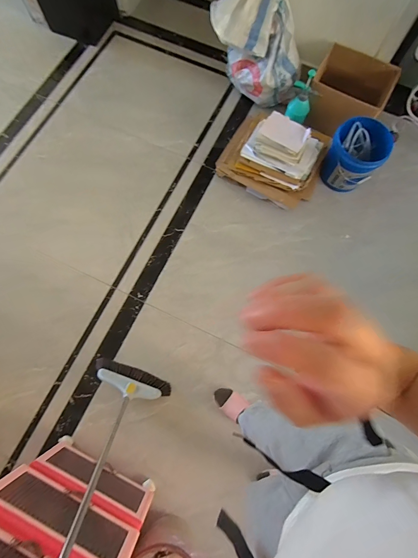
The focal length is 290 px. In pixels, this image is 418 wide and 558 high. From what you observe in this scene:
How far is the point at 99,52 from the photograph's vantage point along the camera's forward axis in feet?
5.953

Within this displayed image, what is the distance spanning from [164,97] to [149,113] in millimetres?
166

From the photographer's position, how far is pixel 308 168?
4.801 feet

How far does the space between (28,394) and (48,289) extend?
0.467 metres

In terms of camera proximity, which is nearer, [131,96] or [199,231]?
[199,231]

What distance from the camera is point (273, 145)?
138.7cm

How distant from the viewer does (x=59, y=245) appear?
58.41 inches

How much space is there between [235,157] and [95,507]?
4.902 ft

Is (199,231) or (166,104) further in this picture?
(166,104)

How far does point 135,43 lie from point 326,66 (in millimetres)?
1170

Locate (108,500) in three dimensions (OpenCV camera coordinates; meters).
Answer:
(-0.311, 0.684, 0.905)

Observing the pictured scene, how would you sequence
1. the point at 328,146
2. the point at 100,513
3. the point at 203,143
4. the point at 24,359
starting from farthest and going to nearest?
the point at 203,143 → the point at 328,146 → the point at 24,359 → the point at 100,513

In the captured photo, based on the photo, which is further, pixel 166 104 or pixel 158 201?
pixel 166 104

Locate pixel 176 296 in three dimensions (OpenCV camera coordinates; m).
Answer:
(-0.148, 0.081, 1.349)

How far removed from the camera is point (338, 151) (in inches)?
54.47

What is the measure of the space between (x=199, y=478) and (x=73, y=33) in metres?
2.554

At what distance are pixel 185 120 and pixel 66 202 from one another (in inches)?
31.78

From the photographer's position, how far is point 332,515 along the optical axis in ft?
0.887

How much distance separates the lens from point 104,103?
5.578 feet

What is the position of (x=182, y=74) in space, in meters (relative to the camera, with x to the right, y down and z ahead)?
(-0.161, -1.252, 1.801)

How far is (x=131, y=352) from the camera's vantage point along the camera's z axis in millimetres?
1296

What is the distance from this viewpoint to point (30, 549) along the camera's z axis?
0.619 meters

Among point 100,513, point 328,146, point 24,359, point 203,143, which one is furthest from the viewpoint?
point 203,143
